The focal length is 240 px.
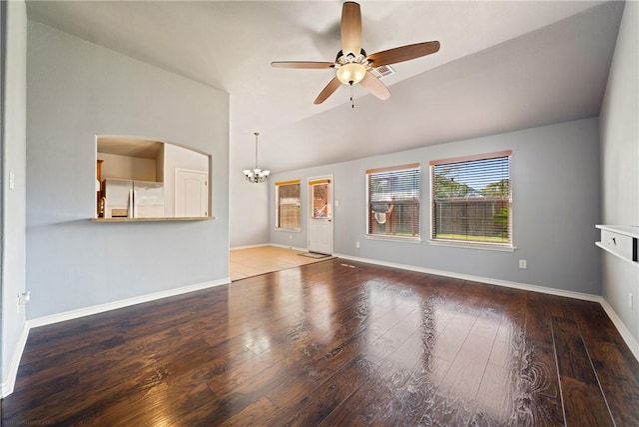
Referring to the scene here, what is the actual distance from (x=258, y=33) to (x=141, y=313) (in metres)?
3.16

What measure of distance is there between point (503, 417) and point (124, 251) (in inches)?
145

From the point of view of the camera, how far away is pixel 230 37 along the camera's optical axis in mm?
2428

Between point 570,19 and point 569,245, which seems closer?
point 570,19

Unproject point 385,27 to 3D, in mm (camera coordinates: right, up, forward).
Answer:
(616, 1724, 2266)

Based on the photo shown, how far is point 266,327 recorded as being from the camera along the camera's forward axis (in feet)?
7.70

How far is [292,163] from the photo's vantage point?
6.80 m

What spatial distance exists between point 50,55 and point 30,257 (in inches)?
77.7

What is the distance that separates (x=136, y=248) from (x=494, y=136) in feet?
17.2

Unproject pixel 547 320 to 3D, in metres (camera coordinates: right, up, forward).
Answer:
(2.33, -1.09, 2.49)

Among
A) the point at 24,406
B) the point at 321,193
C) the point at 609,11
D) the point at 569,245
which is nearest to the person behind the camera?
the point at 24,406

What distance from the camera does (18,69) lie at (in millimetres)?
1941

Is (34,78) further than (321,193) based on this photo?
No

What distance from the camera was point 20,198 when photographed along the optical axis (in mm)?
2062

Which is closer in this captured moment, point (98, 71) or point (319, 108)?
point (98, 71)

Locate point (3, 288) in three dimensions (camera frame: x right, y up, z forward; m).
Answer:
(-1.92, -0.45, 1.48)

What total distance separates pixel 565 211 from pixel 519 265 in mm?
913

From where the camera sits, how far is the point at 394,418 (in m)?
1.30

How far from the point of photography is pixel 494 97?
3.15 m

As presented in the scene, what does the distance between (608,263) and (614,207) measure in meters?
0.74

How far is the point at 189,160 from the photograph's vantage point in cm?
512

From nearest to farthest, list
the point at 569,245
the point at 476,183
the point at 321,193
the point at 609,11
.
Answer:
the point at 609,11 < the point at 569,245 < the point at 476,183 < the point at 321,193

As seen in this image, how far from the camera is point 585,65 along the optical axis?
2.51 m
